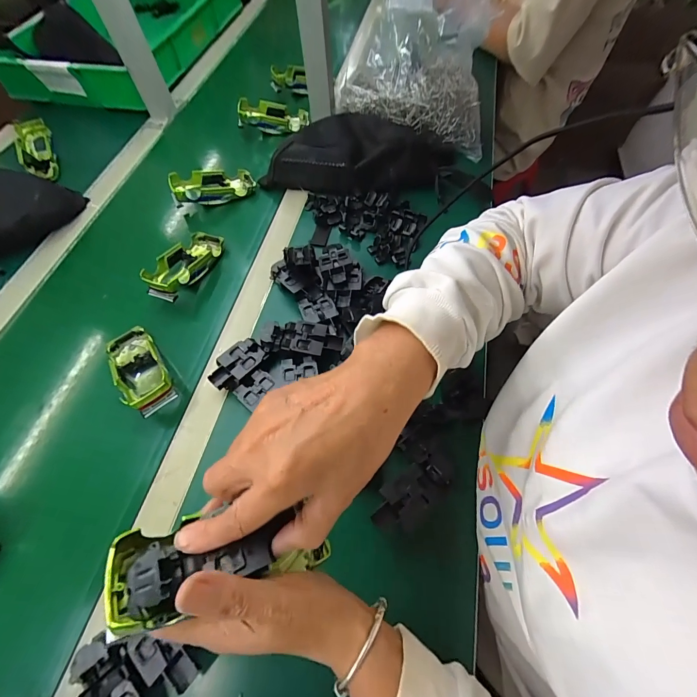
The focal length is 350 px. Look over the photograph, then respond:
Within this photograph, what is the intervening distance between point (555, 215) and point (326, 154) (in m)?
0.413

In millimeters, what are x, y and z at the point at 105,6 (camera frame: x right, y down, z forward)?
(-414, -583, 595)

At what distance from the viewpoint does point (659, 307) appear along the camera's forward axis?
0.201m

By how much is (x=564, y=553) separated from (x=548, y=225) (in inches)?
8.79

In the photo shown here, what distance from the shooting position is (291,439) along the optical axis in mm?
191

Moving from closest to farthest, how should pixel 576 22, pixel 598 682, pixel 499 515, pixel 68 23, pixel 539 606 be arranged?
1. pixel 598 682
2. pixel 539 606
3. pixel 499 515
4. pixel 576 22
5. pixel 68 23

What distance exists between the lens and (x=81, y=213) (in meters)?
0.600

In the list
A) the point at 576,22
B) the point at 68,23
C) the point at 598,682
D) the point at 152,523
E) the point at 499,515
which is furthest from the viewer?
the point at 68,23

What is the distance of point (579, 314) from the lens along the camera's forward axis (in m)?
0.241

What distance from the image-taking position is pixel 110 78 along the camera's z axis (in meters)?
0.699

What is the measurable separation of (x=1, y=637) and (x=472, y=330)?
1.739 ft

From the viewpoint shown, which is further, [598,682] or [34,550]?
[34,550]

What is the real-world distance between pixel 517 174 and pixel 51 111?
121.3 centimetres

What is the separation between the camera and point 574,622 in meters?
0.196

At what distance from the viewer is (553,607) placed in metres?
0.212

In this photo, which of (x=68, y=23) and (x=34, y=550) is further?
(x=68, y=23)

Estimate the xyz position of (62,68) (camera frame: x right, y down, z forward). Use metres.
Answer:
(-0.578, -0.567, 0.708)

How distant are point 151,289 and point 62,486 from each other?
0.844 feet

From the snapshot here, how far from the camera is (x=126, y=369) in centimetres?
44.3

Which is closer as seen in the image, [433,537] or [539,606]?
[539,606]

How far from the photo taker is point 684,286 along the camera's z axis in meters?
0.192

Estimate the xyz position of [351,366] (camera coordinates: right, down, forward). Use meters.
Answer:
(0.002, 0.011, 0.222)

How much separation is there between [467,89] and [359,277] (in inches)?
16.18
